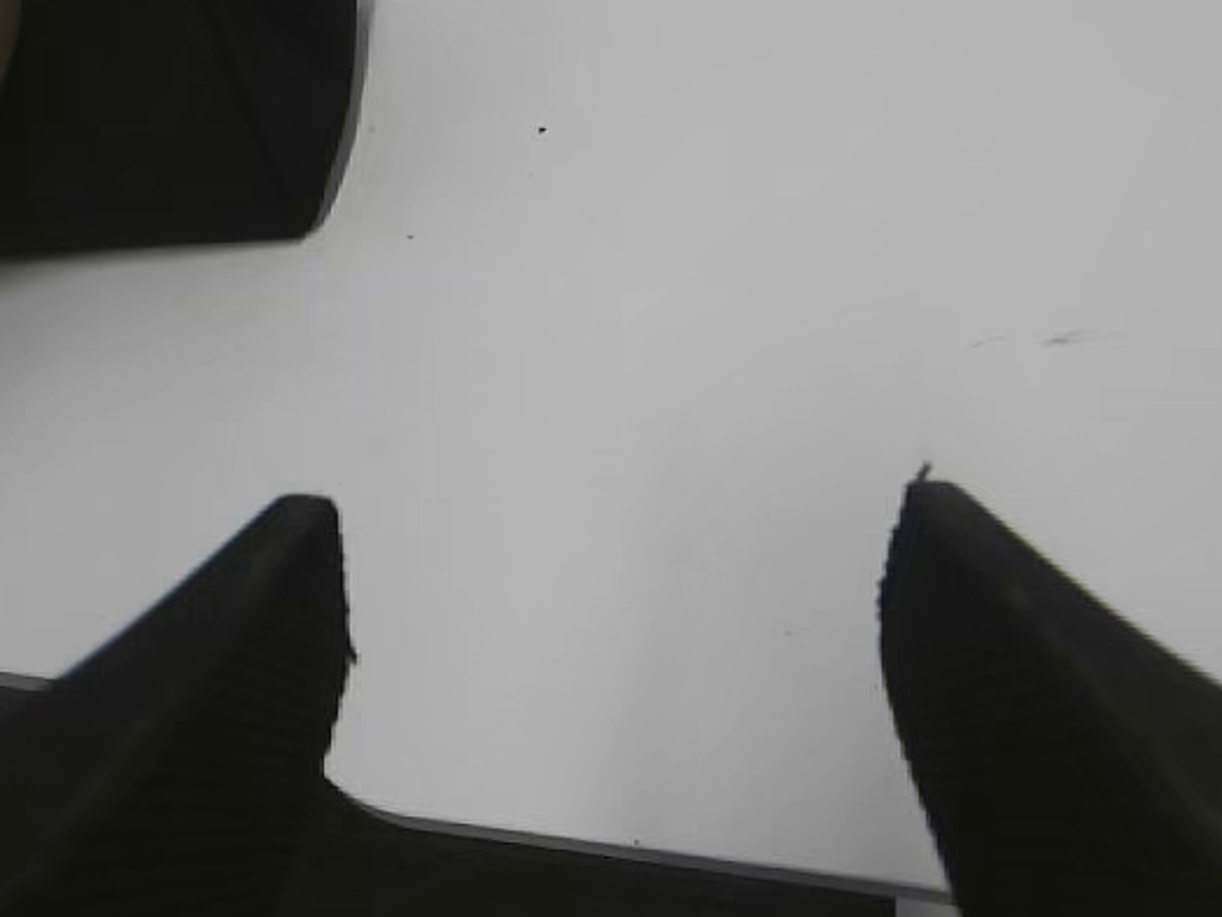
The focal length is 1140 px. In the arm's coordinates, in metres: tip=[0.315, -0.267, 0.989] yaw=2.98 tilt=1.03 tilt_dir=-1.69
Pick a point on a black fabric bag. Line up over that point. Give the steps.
Black fabric bag: pixel (148, 5)
Where the gripper would land: (659, 906)
Offset right in the image ≈ -0.143 m
Offset up in the image ≈ 0.230 m
Image right, in the arm's axes = (cos(yaw), sin(yaw)) = (cos(2.98), sin(2.98)) = (-0.987, 0.161)
Image up, in the arm's axes = (-sin(yaw), cos(yaw)) = (-0.161, -0.987)
Move = offset right × image right + offset up × image up = -0.143 × (-0.987, 0.161) + 0.230 × (-0.161, -0.987) = (0.104, -0.250) m
New position = tip + move = (0.315, -0.267) + (0.104, -0.250) = (0.419, -0.517) m
Distance to move = √(0.104² + (-0.250)²) = 0.271 m
Lined up already (within 0.02 m)? 0.271 ≥ 0.02, so no
